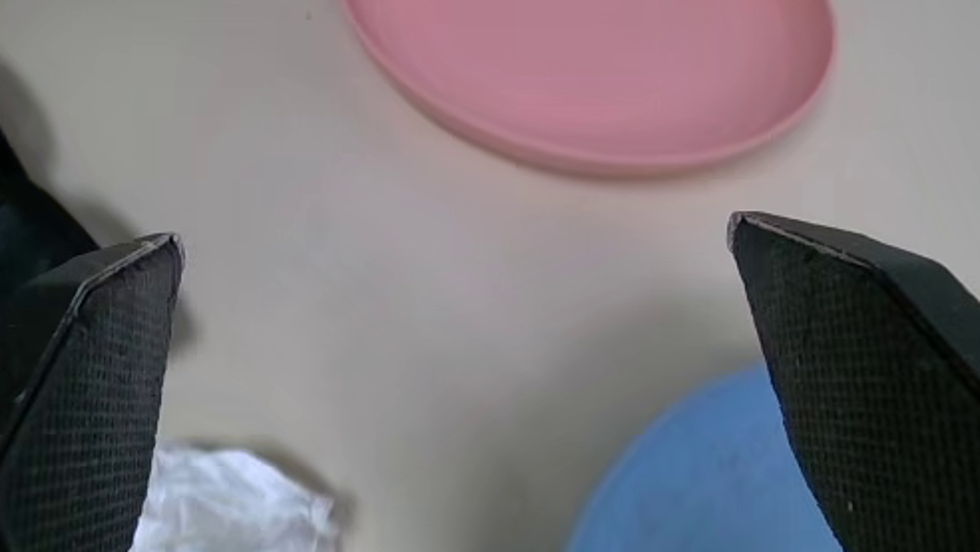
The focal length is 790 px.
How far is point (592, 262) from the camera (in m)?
0.25
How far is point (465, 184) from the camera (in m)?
0.26
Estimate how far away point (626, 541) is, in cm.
17.8
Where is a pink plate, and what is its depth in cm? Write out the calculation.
Pixel: (584, 6)
Endpoints: (345, 5), (827, 5)
Size in the image = 827 - 345 = 482 px
Real size ≈ 19.2 cm
Depth = focal length × real size / size in the image = 790 × 19.2 / 482 = 31.5 cm
